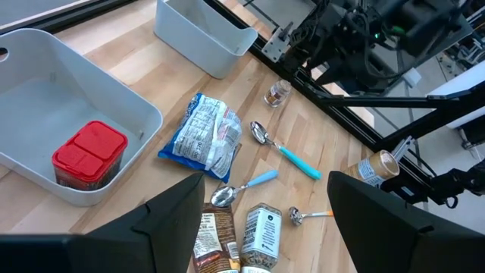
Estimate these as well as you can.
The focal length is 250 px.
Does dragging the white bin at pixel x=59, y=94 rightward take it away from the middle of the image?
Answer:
No.
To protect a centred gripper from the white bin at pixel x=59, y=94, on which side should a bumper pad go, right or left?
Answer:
Left.
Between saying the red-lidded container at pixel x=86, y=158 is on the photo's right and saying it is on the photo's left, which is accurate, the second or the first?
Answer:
The second.
